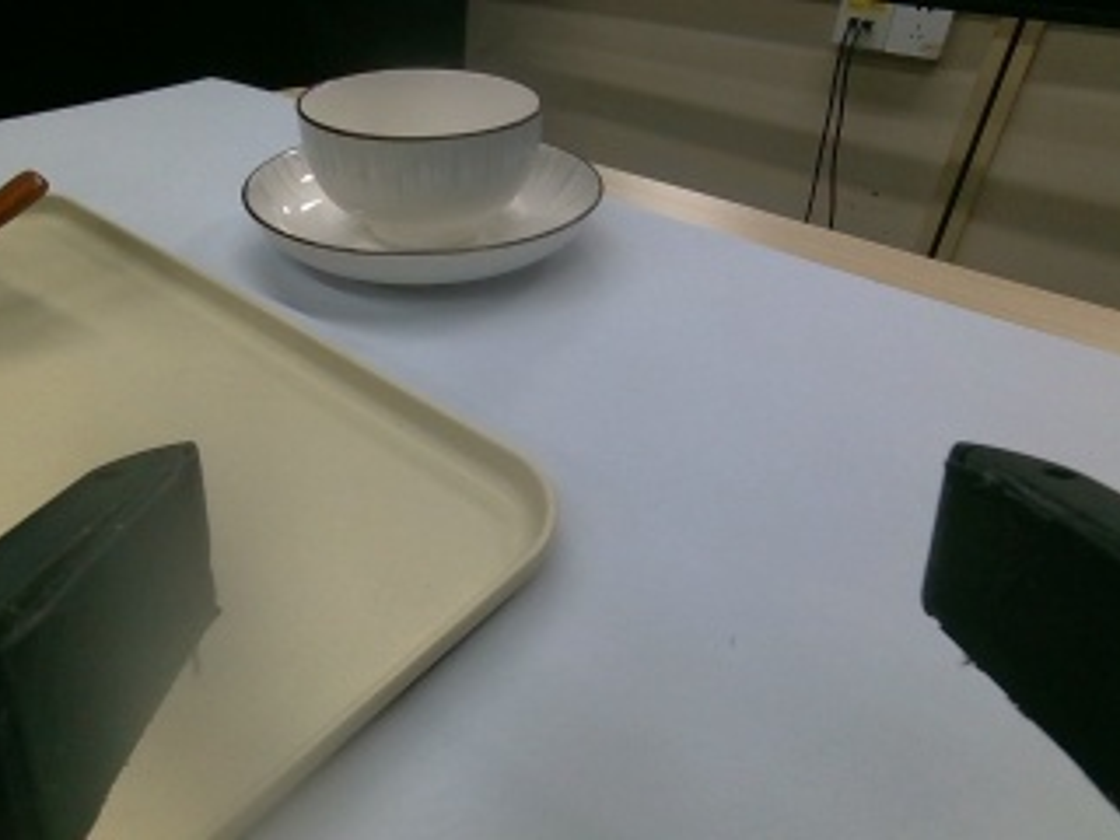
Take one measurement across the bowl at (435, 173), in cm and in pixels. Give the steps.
Physical size ≈ 9.7 cm
Opposite edges: (309, 159), (530, 159)
Size in the image = 530 − 309 = 221 px
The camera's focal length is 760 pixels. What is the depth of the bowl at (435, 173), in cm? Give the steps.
Distance = focal length × physical size ÷ size in the image = 760 × 9.7 ÷ 221 = 33.4 cm
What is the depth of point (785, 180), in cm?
147.1
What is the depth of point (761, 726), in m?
0.183
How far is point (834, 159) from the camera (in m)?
1.405
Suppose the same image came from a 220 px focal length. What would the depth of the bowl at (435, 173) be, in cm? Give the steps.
Distance = focal length × physical size ÷ size in the image = 220 × 9.7 ÷ 221 = 9.7 cm
